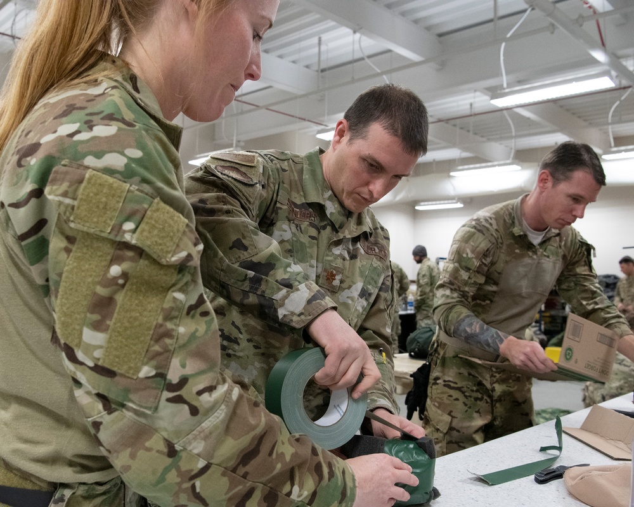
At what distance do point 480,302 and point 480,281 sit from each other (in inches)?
6.2

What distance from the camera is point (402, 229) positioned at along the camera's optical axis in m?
15.7

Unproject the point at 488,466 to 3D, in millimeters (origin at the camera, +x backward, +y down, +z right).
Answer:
(-1648, 608, 490)

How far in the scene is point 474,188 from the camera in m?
12.7

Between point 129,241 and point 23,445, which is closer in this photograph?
point 129,241

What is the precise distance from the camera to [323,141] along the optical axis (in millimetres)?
10289

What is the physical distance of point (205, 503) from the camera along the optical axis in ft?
2.13

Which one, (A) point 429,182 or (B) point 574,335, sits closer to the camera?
(B) point 574,335

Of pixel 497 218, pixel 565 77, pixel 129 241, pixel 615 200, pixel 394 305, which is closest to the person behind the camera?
pixel 129 241

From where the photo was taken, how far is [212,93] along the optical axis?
84 centimetres

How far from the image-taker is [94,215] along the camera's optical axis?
58cm

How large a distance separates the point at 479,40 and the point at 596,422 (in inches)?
244

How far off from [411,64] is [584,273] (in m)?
4.34

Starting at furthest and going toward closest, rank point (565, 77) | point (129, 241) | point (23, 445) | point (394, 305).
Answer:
1. point (565, 77)
2. point (394, 305)
3. point (23, 445)
4. point (129, 241)

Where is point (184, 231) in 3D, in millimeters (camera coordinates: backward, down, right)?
(-619, -24, -143)

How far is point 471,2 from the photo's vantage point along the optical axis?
6.44m

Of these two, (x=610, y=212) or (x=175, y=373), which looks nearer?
(x=175, y=373)

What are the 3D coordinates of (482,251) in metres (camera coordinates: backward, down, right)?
(-2.75, -0.01, 0.79)

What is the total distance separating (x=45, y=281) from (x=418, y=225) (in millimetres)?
15793

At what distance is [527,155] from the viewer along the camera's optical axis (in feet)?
43.7

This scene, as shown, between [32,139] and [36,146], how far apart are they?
0.06ft

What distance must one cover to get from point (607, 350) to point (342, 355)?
1.81 m

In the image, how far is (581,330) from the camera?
2.21 metres
